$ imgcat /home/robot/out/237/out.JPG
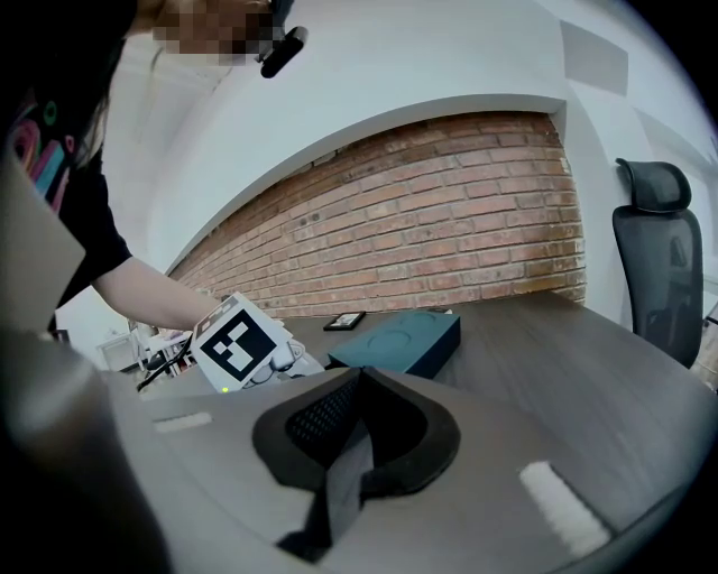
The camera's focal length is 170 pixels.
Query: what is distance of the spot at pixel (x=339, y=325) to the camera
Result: 57.9 cm
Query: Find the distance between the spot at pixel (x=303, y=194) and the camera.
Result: 67.7 cm
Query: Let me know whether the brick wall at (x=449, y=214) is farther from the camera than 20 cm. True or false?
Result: True
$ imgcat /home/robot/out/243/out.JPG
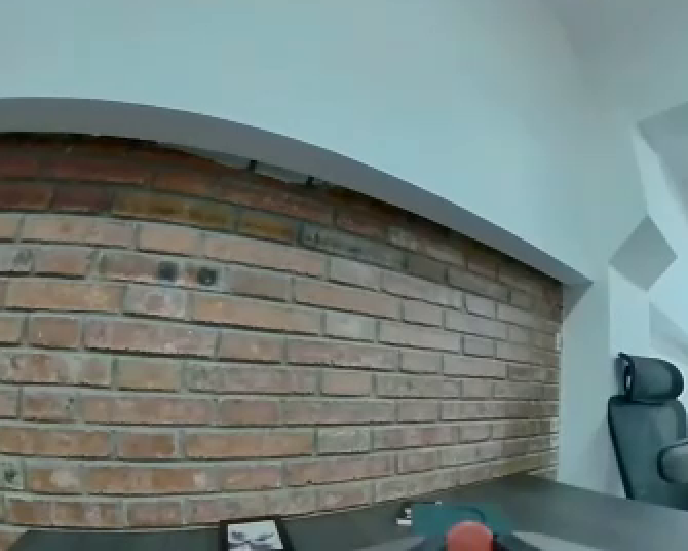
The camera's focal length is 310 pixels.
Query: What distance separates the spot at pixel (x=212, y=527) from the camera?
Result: 43.7 cm
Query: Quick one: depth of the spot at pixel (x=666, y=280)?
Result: 110.8 cm
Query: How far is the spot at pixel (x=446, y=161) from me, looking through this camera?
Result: 68.0 cm
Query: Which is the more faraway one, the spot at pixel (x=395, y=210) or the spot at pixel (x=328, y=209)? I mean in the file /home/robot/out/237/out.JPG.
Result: The spot at pixel (x=328, y=209)
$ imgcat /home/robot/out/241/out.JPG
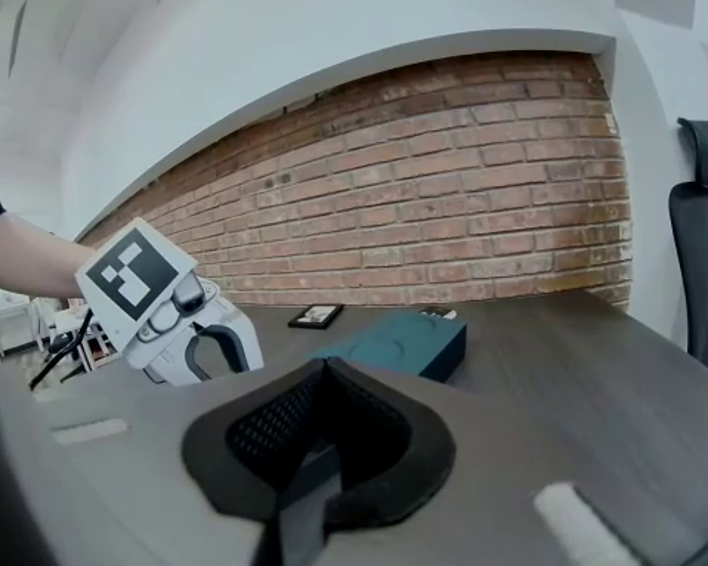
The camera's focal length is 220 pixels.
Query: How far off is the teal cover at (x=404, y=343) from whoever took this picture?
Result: 33.6 cm
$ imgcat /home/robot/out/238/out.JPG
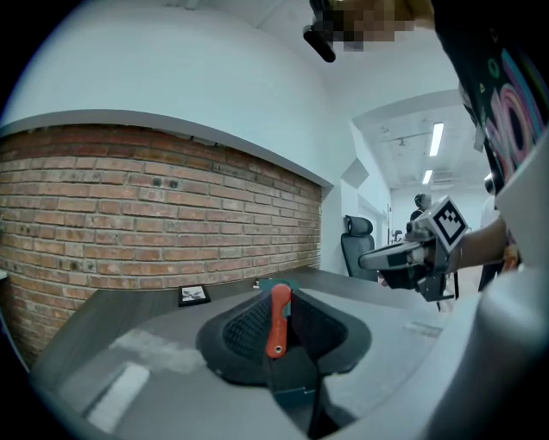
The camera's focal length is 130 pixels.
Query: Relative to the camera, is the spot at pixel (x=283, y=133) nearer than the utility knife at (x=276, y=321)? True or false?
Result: False
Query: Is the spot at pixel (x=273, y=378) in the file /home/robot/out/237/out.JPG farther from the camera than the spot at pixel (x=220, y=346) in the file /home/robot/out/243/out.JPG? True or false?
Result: False
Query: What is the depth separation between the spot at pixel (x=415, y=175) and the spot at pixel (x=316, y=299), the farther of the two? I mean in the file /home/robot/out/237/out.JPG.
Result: 24.3 cm
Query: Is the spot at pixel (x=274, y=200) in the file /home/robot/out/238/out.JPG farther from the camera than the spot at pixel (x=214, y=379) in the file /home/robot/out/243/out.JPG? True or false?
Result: True
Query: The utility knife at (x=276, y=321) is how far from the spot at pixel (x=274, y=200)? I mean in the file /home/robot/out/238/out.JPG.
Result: 71.6 cm
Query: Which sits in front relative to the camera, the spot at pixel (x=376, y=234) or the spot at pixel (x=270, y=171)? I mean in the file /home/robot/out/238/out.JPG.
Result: The spot at pixel (x=270, y=171)
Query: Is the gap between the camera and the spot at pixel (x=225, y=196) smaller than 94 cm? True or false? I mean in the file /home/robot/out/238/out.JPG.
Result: True
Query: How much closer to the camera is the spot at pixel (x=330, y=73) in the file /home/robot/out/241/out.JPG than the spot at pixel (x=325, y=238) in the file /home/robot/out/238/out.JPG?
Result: 61.4 cm
